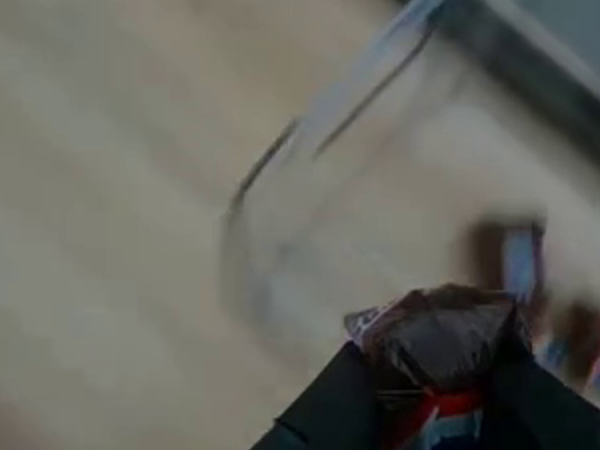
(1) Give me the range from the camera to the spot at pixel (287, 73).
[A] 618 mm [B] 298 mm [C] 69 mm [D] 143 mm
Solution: [B]
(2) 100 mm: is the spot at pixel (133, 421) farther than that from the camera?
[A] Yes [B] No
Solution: [A]
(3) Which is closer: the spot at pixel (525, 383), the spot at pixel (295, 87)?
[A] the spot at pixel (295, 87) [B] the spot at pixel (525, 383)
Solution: [B]
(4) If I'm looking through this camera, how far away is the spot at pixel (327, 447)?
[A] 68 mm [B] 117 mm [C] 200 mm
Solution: [A]
